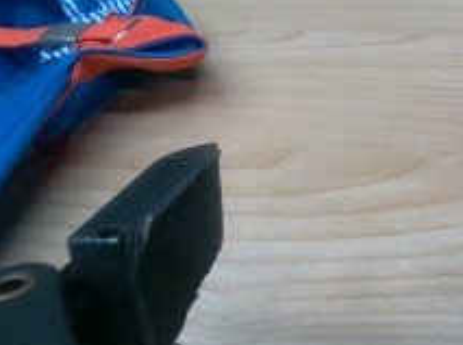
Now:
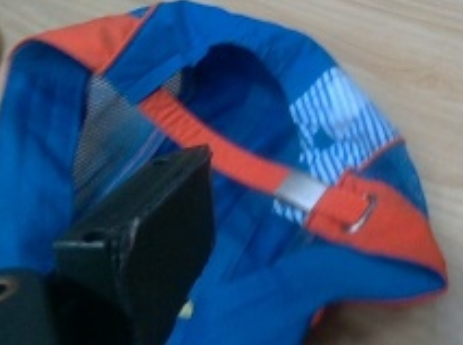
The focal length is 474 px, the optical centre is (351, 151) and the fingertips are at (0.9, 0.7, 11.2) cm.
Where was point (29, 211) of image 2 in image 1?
out of view
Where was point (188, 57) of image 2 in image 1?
out of view
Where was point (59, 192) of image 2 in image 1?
out of view
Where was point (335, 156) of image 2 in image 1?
[101, 12]
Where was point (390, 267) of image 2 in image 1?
[154, 50]
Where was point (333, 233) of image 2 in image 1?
[99, 46]
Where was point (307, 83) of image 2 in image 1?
out of view
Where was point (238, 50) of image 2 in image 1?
out of view
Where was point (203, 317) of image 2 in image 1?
out of view
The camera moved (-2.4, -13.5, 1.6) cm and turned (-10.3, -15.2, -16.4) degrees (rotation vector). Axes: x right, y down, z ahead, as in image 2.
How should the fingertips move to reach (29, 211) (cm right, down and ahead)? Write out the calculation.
In image 1: out of view, so can't triangulate
Estimated depth ≈ 19.6 cm
Right of the camera = (x - centre x) · depth / focal length = (29 - 351) · 19.6 / 474 = -13.3 cm
Down from the camera = (y - centre y) · depth / focal length = (211 - 151) · 19.6 / 474 = 2.5 cm
From the fingertips = (right, down, depth) - fingertips = (-13.3, 2.5, 19.6) - (0.9, 0.7, 11.2) = (-14.2, 1.8, 8.4) cm
Would the fingertips close on that exact spot? no
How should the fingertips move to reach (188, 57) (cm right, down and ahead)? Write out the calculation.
In image 1: out of view, so can't triangulate
Estimated depth ≈ 22.0 cm
Right of the camera = (x - centre x) · depth / focal length = (188 - 351) · 22.0 / 474 = -7.6 cm
Down from the camera = (y - centre y) · depth / focal length = (57 - 151) · 22.0 / 474 = -4.4 cm
From the fingertips = (right, down, depth) - fingertips = (-7.6, -4.4, 22.0) - (0.9, 0.7, 11.2) = (-8.5, -5.1, 10.8) cm
Would the fingertips close on that exact spot? no
